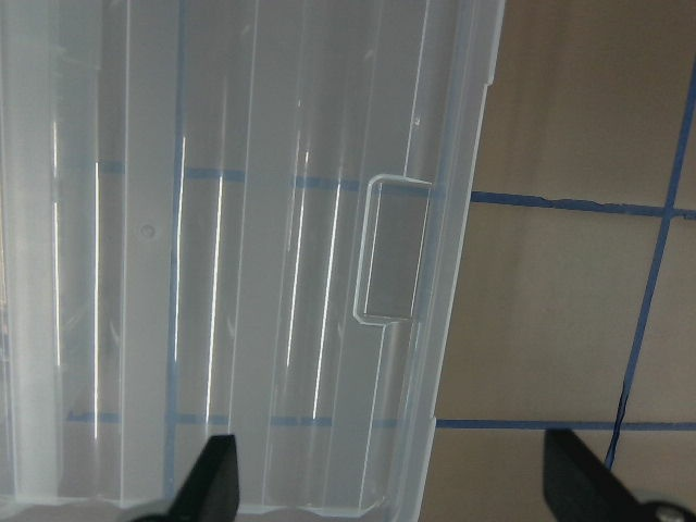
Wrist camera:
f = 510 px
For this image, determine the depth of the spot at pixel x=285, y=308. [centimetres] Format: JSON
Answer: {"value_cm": 48.2}
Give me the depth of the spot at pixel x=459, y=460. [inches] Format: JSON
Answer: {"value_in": 21.6}
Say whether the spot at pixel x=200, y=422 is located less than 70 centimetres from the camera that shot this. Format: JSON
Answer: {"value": true}
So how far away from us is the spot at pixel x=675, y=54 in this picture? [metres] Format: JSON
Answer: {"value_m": 0.468}
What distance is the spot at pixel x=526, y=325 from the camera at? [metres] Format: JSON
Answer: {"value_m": 0.518}
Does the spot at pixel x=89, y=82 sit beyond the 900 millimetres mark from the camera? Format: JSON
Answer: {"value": false}
